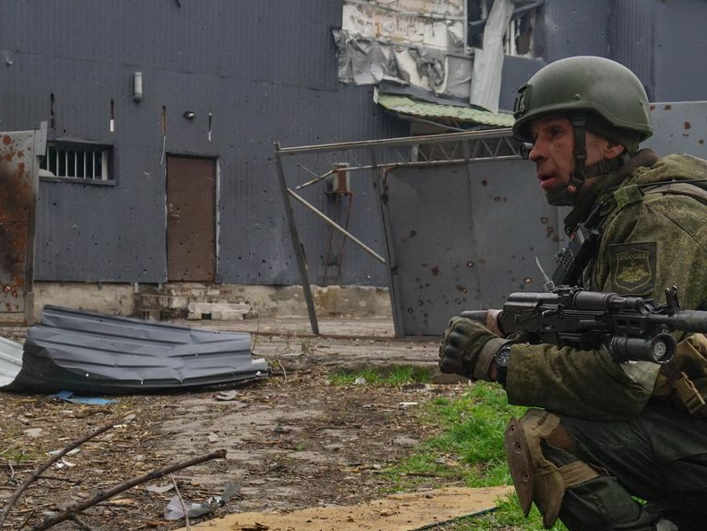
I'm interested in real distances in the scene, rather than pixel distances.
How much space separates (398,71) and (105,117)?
571 centimetres

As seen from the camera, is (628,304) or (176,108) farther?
(176,108)

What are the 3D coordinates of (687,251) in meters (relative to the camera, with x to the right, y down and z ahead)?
(0.82, -0.03, 2.74)

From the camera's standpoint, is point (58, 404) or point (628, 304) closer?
point (628, 304)

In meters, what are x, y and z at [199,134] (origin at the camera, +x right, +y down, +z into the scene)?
(-2.53, -2.15, 18.71)

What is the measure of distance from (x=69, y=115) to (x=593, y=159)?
1541cm

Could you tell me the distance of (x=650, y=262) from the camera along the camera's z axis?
108 inches

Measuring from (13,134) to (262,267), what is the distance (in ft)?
26.4

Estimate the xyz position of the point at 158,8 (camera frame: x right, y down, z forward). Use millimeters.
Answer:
(-3122, -4097, 18349)

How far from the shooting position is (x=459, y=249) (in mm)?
10140

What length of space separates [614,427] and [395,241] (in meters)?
7.66

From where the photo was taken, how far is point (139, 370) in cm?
846

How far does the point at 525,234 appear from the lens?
9878 millimetres

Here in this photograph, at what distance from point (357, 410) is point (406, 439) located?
3.34ft

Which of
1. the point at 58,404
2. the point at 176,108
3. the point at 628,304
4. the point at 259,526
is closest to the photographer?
the point at 628,304

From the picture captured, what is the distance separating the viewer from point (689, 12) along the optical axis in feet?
77.8

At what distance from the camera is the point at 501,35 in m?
22.0

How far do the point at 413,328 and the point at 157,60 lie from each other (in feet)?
30.8

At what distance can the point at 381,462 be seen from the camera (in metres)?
6.18

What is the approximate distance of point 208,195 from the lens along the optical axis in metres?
18.9

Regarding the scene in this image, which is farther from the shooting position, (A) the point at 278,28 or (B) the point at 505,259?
(A) the point at 278,28

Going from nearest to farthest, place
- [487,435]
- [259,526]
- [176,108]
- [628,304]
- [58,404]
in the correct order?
[628,304] → [259,526] → [487,435] → [58,404] → [176,108]

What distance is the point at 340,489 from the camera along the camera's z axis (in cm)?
549
